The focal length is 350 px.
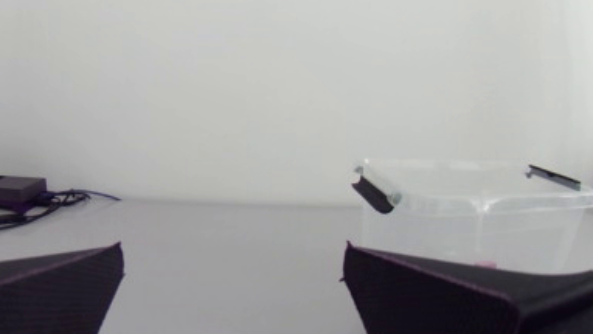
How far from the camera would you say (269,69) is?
2.467ft

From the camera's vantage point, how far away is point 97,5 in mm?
668

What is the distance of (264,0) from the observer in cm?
71.9

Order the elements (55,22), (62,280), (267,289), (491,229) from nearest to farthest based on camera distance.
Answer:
(62,280) < (491,229) < (267,289) < (55,22)

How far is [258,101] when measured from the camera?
76.4cm

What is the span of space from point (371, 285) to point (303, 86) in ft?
2.33

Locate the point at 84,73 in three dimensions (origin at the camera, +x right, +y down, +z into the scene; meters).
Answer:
(-0.490, -0.223, 0.697)

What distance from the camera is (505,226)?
289 mm

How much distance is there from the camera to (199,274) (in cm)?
47.4

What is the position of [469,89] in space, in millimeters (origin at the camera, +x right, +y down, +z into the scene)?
(454, -193, 818)

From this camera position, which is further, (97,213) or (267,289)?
(97,213)

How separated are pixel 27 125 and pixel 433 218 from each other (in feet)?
2.98

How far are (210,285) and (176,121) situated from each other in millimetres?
429

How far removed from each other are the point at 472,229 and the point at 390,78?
1.864 feet

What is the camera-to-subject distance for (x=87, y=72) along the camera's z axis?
27.47 inches

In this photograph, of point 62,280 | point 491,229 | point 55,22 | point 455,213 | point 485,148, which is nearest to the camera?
point 62,280

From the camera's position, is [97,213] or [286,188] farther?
[286,188]

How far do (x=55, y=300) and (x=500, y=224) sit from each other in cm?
33.5

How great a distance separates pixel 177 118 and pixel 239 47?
0.21 m

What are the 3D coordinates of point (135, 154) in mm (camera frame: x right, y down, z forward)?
(-370, -29, 753)

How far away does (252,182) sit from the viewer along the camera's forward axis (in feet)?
2.62

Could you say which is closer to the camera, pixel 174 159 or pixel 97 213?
pixel 97 213

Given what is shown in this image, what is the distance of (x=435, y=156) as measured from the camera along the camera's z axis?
84.0cm
